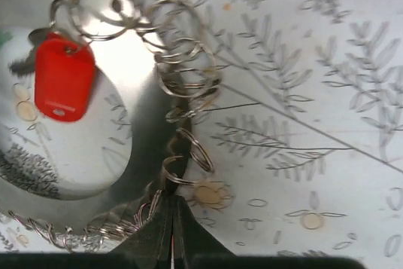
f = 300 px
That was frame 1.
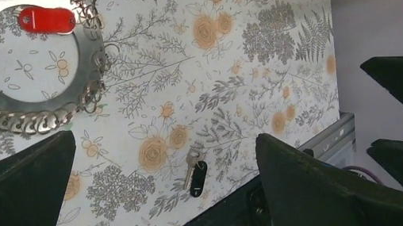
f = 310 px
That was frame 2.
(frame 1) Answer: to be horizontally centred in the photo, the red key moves right.
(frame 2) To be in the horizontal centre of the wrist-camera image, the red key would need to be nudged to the right.
